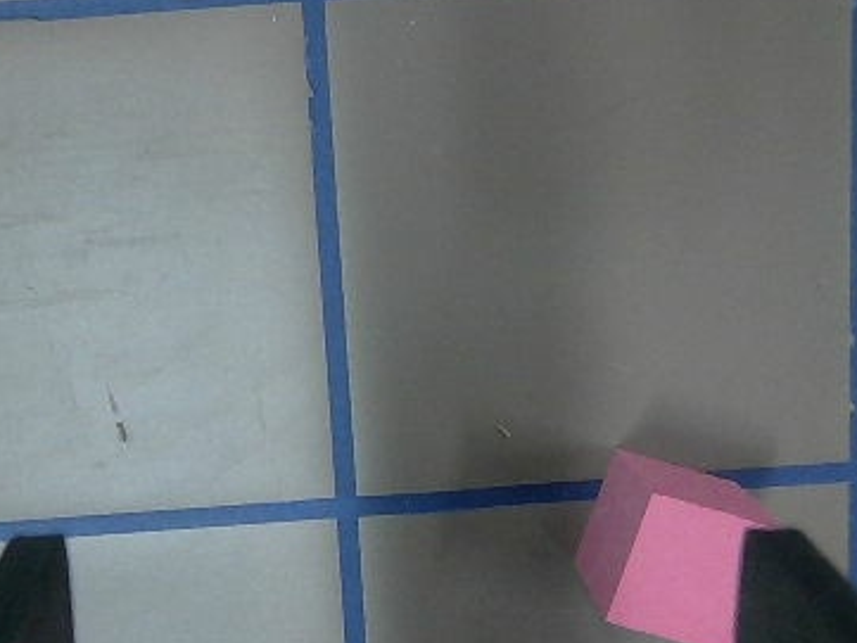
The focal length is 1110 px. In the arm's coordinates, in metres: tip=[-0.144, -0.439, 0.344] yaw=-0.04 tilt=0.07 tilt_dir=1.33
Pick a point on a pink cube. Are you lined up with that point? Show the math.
Pink cube: at (661, 549)
Going straight down, the gripper lands at: (355, 266)
Error right in the picture ≈ 0.124 m
Error up in the picture ≈ -0.112 m
Picture right, in the arm's axes = (cos(yaw), sin(yaw)) = (cos(-0.04), sin(-0.04)) = (0.999, -0.040)
Picture up, in the arm's axes = (-sin(yaw), cos(yaw)) = (0.040, 0.999)
Move = error right × picture right + error up × picture up = 0.124 × (0.999, -0.040) + (-0.112) × (0.040, 0.999) = (0.119, -0.117) m
Target = tip + move = (-0.144, -0.439) + (0.119, -0.117) = (-0.025, -0.556) m
Distance to move = √(0.119² + (-0.117)²) = 0.167 m
Lined up (within 0.02 m)? 0.167 ≥ 0.02, so no
